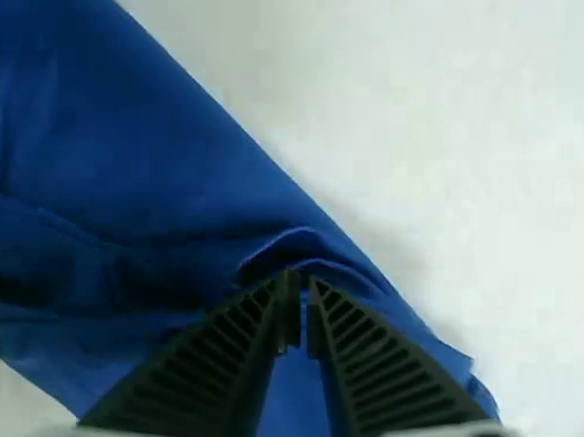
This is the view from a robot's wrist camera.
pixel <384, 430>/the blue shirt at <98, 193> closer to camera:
pixel <384, 430>
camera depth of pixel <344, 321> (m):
0.109
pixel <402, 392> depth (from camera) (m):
0.089
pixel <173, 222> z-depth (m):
0.169
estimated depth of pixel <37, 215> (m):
0.167
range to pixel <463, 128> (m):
0.187
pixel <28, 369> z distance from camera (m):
0.166
